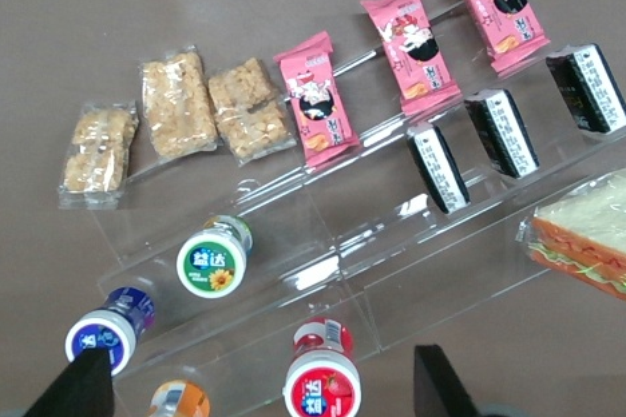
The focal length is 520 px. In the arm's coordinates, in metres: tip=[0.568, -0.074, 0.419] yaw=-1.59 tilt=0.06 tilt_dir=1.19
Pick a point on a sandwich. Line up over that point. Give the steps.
Sandwich: pixel (625, 233)
Going straight down, the gripper lands at: (315, 181)
Error right in the picture ≈ 0.222 m
Error up in the picture ≈ -0.015 m
Picture right, in the arm's axes = (cos(yaw), sin(yaw)) = (cos(-1.59), sin(-1.59)) = (-0.019, -1.000)
Picture up, in the arm's axes = (-sin(yaw), cos(yaw)) = (1.000, -0.019)
Move = error right × picture right + error up × picture up = 0.222 × (-0.019, -1.000) + (-0.015) × (1.000, -0.019) = (-0.019, -0.222) m
Target = tip + move = (0.568, -0.074) + (-0.019, -0.222) = (0.549, -0.296) m
Length of the move = √((-0.019)² + (-0.222)²) = 0.223 m
Lined up before moving (within 0.02 m)? 0.223 ≥ 0.02, so no
